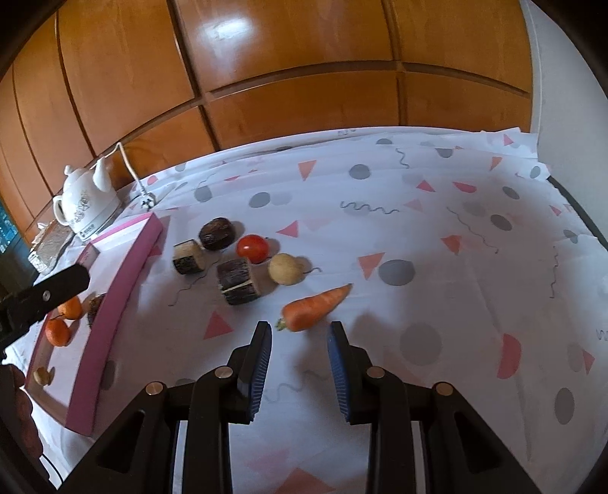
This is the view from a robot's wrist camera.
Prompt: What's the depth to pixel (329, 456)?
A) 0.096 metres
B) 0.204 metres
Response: A) 0.096 metres

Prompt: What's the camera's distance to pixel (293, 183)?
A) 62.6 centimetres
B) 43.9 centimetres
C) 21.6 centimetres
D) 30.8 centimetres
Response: D) 30.8 centimetres

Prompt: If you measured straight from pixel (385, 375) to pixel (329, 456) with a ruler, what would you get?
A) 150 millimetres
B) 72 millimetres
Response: B) 72 millimetres

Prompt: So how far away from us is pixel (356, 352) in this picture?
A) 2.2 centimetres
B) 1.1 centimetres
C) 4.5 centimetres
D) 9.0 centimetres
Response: D) 9.0 centimetres

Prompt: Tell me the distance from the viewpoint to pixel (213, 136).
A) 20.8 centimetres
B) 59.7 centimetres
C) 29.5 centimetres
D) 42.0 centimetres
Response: D) 42.0 centimetres

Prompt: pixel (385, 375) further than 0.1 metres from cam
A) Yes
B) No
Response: B) No

